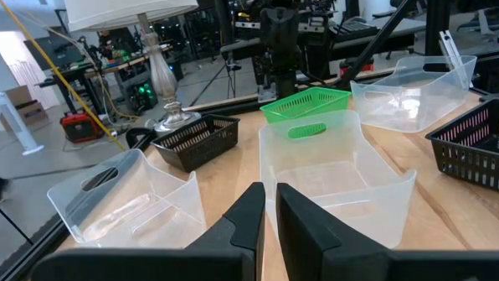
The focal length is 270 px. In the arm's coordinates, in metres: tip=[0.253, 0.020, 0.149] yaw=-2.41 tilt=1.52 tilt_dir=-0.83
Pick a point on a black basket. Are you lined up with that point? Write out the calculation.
Black basket: pixel (463, 163)
Spot straight below the gripper: below the image
Error right in the image ~ 0.220 m
Error up in the image ~ 0.185 m
Image right, in the arm's axes = (cos(yaw), sin(yaw)) = (cos(-2.41), sin(-2.41)) = (-0.744, -0.668)
Image up, in the arm's axes = (-sin(yaw), cos(yaw)) = (0.668, -0.744)
Move = error right * image right + error up * image up = 0.220 * (-0.744, -0.668) + 0.185 * (0.668, -0.744) = (-0.040, -0.285) m
New position = tip + move = (0.253, 0.020) + (-0.040, -0.285) = (0.213, -0.265) m
Distance to move = sqrt((-0.040)**2 + (-0.285)**2) = 0.288 m
Lined up (within 0.02 m)? 0.288 >= 0.02, so no
